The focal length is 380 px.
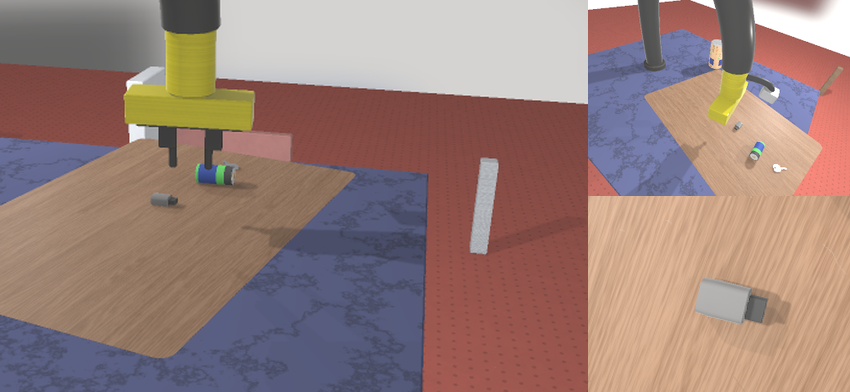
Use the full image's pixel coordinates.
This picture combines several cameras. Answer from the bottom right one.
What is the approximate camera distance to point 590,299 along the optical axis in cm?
20.4

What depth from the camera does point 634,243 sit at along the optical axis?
194 mm

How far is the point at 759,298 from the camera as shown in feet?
0.579

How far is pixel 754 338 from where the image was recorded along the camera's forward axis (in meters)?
0.189

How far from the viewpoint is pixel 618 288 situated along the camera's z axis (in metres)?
0.200

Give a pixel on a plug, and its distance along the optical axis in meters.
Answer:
(729, 301), 0.176 meters

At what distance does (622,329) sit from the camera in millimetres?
203

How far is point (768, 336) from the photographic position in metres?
0.188

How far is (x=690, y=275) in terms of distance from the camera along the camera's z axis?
0.190m
